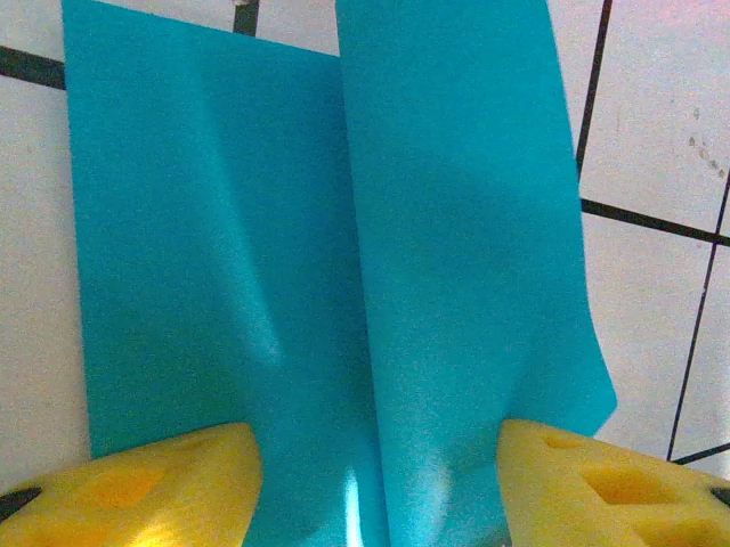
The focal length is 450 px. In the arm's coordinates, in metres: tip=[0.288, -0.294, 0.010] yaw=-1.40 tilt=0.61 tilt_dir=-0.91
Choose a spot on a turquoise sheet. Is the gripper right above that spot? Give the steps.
Turquoise sheet: pixel (242, 301)
Where the gripper would land: (369, 440)
Error right in the image: about -0.023 m
Error up in the image: about 0.032 m
Image right, in the arm's axes = (cos(yaw), sin(yaw)) = (cos(-1.40), sin(-1.40)) = (0.170, -0.985)
Image up, in the arm's axes = (-sin(yaw), cos(yaw)) = (0.985, 0.170)
Move = error right * image right + error up * image up = -0.023 * (0.170, -0.985) + 0.032 * (0.985, 0.170) = (0.028, 0.028) m
New position = tip + move = (0.288, -0.294) + (0.028, 0.028) = (0.316, -0.266) m
Length of the move = sqrt(0.028^2 + 0.028^2) = 0.040 m
Lined up (within 0.02 m)? 0.040 >= 0.02, so no
